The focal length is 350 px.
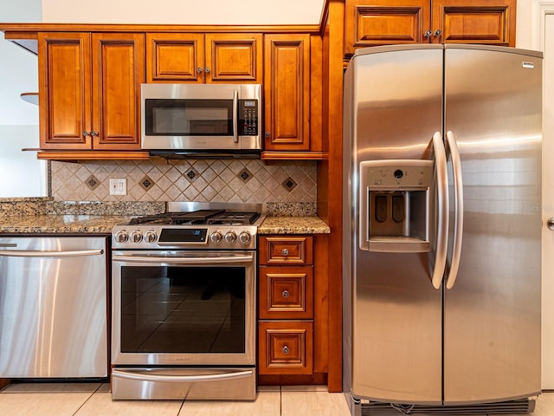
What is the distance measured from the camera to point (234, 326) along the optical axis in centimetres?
183

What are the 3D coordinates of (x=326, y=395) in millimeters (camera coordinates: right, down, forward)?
(267, 1004, 1877)

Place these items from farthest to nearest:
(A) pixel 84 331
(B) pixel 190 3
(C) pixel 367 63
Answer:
1. (B) pixel 190 3
2. (A) pixel 84 331
3. (C) pixel 367 63

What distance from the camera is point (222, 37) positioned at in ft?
6.97

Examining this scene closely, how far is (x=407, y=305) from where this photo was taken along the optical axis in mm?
1578

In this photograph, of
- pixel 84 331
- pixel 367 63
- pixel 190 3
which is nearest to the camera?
pixel 367 63

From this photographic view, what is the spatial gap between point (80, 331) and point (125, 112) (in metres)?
1.28

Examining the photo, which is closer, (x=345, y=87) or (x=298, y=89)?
(x=345, y=87)

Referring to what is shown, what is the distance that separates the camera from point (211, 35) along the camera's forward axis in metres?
2.12

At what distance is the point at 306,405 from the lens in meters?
1.80

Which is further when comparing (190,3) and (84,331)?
(190,3)

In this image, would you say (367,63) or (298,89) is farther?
(298,89)

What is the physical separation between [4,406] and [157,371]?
2.58 feet

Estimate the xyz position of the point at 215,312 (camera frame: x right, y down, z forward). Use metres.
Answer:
(-0.32, 0.55, 1.83)

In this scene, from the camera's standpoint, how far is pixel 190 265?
1.81 metres

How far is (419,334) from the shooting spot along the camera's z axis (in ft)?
5.19

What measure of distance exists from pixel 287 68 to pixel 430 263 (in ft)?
4.53

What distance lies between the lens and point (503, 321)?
158 centimetres

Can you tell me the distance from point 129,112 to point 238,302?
4.36 feet

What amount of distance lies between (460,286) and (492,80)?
0.92 metres

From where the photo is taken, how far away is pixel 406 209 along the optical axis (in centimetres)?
164

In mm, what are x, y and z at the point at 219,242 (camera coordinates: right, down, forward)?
(-296, 176, 1801)

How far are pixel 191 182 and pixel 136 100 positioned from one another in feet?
2.11
